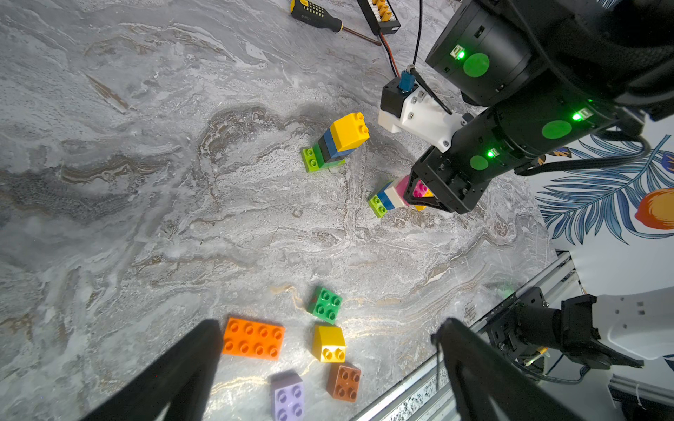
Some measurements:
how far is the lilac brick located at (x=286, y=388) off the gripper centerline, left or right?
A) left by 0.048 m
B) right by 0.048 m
A
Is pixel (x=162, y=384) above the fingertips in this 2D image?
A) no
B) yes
A
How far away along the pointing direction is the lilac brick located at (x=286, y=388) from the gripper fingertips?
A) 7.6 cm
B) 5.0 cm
A
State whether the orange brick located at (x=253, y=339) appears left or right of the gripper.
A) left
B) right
A
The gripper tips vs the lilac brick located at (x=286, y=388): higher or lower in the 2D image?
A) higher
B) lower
A
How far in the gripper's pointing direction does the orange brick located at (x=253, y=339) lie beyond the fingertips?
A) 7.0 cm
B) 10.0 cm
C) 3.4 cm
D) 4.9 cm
B
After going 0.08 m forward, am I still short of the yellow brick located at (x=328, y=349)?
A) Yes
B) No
A
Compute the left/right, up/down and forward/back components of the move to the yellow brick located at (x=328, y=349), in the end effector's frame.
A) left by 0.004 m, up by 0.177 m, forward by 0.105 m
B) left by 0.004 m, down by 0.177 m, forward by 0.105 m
B
